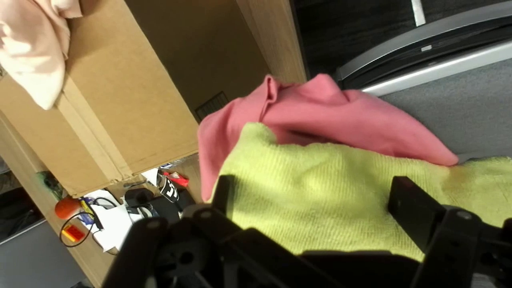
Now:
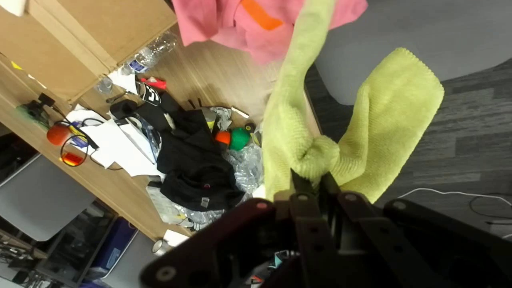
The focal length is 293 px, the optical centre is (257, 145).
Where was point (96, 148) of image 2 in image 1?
[100, 228]
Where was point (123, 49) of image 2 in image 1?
[143, 161]
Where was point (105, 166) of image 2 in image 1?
[105, 249]
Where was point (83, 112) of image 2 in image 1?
[98, 191]
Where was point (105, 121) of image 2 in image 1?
[118, 204]
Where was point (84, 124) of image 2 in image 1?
[96, 202]
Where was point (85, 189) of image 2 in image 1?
[78, 265]
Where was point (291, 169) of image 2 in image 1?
moved
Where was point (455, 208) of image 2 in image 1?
out of view
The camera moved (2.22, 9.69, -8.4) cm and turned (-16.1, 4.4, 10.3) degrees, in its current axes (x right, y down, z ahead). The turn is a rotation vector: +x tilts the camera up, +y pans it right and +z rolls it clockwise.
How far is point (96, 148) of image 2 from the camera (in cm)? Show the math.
Match in image 1: (100, 228)
Lens distortion: small
With the camera's turn undone = (100, 228) rotated by (16.1, -4.4, -10.3) degrees = (89, 174)
Disparity in y = 174 − 148 = 26 px
Pixels from centre = 174 − 145 = 29 px
Depth = (focal length × move down − pixels from centre × move ahead) / disparity = (293 × 9.69 − 29 × (-8.4)) / 26 = (2839.17 − (-243.6)) / 26 = 3082.77 / 26 = 118.6 cm
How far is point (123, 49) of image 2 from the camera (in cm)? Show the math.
Match in image 1: (143, 161)
Lens distortion: small
With the camera's turn undone = (143, 161) rotated by (16.1, -4.4, -10.3) degrees = (112, 101)
Disparity in y = 101 − 49 = 52 px
Pixels from centre = 101 − 145 = -44 px
Depth = (focal length × move down − pixels from centre × move ahead) / disparity = (293 × 9.69 − (-44) × (-8.4)) / 52 = (2839.17 − 369.6) / 52 = 2469.57 / 52 = 47.5 cm
